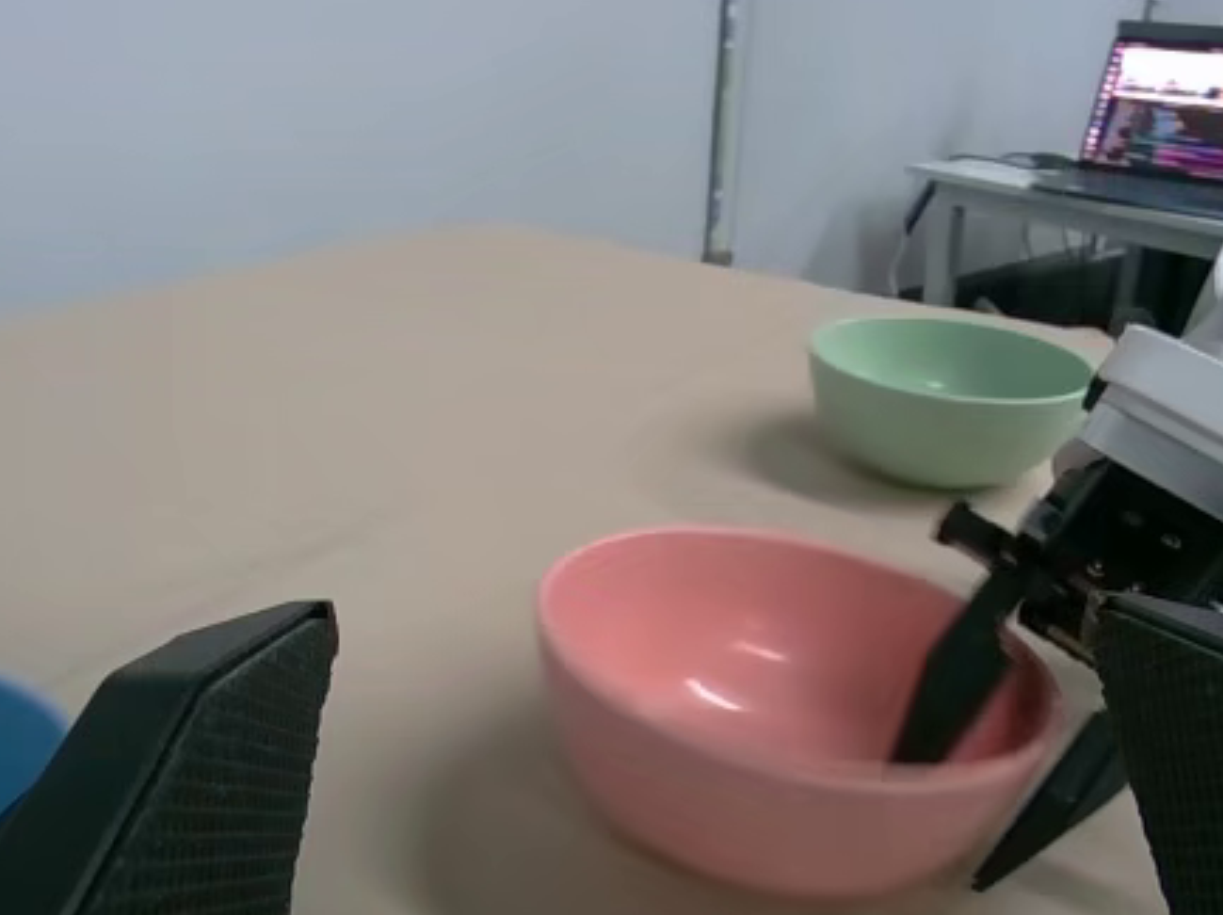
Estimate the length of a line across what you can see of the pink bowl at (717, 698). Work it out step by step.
Actual size ~ 11.4 cm
Edges: (544, 656), (1032, 777)
Size in pixels = sqrt((1032 - 544)**2 + (777 - 656)**2) = 503 px
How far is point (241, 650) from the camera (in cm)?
8.3
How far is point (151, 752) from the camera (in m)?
0.068
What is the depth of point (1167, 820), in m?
0.088
